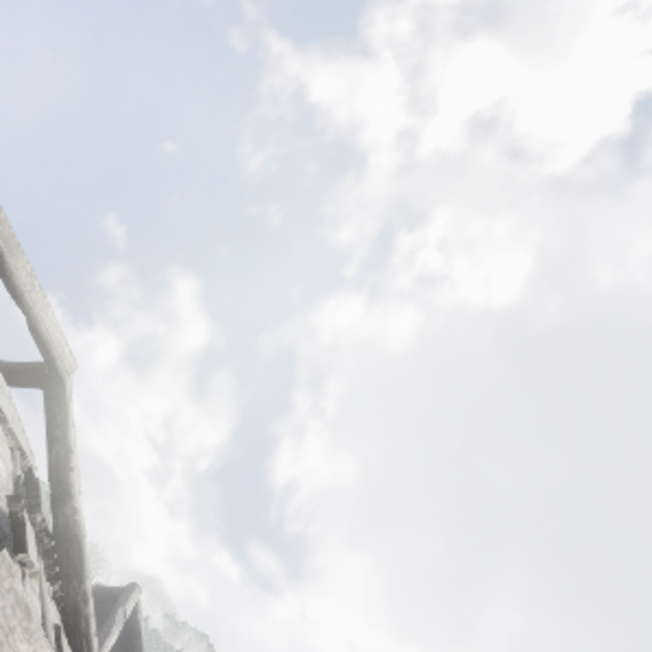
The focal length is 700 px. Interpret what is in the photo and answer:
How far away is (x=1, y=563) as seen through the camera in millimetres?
6295

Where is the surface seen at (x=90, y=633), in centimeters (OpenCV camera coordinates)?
(-305, 385, 981)

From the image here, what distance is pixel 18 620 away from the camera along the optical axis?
6.93 meters

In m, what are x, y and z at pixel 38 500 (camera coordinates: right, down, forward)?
(-3.12, 1.79, 8.03)

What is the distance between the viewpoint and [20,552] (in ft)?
22.7

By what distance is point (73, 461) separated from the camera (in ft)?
37.3

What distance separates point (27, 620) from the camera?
23.2ft

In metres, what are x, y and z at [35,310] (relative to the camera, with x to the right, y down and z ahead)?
(-4.52, -0.35, 11.12)

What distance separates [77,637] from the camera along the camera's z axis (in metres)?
9.69

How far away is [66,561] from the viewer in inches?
406

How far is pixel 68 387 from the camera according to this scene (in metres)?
12.2

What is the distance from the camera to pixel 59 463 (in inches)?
442
